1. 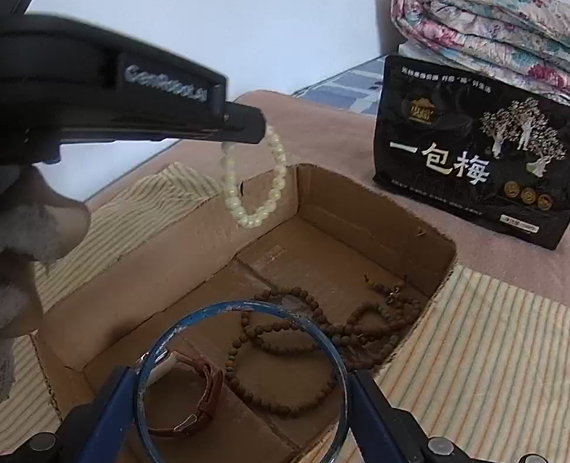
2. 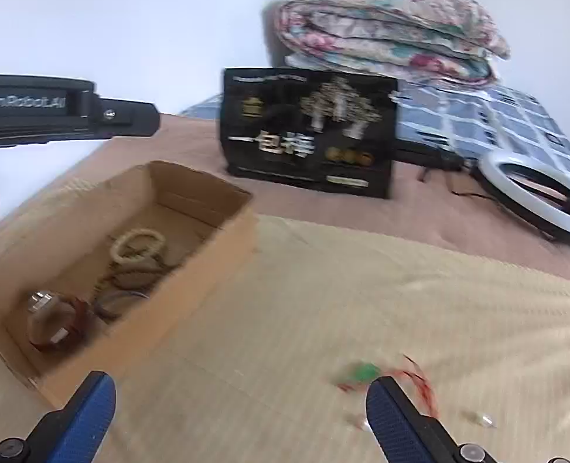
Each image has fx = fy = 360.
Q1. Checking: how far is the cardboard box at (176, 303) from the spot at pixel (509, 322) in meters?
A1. Approximately 0.304 m

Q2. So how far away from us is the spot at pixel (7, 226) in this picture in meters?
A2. Approximately 0.425 m

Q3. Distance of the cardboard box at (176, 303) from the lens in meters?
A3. Approximately 0.275 m

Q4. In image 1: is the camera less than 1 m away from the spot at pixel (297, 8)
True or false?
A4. True

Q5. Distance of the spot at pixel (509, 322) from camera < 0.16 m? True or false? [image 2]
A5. False

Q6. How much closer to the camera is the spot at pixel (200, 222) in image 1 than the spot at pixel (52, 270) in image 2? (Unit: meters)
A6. 0.048 m

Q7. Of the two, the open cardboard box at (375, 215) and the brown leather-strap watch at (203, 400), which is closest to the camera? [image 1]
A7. The brown leather-strap watch

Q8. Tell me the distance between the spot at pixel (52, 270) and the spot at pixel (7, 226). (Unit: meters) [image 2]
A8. Approximately 0.199 m

